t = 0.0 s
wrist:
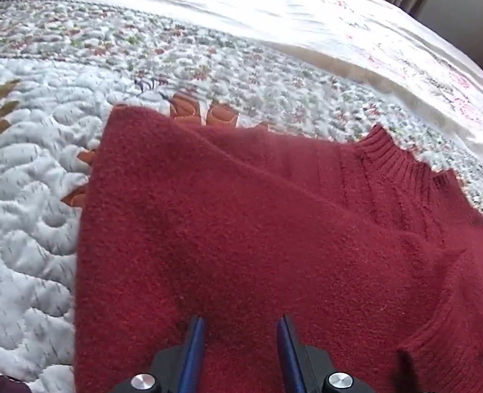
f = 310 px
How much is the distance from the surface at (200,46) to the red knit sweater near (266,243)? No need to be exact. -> 25 cm.
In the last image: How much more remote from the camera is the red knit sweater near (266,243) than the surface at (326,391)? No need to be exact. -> 8 cm.
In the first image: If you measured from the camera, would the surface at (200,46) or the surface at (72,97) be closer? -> The surface at (72,97).
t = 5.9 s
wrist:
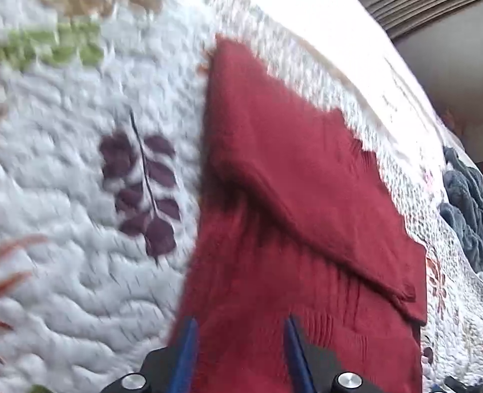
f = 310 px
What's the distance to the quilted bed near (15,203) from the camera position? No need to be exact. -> 13 cm.
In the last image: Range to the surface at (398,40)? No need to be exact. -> 151 cm.
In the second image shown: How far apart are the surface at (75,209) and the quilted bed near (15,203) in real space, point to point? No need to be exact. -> 3 cm.
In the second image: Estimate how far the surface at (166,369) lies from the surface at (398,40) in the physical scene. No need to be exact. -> 199 cm.
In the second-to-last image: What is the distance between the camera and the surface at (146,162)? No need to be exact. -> 15 cm.
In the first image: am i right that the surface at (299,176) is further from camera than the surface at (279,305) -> Yes.
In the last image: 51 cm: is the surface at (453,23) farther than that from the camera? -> Yes.
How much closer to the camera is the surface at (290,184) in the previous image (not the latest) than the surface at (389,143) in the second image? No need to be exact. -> 49 cm.
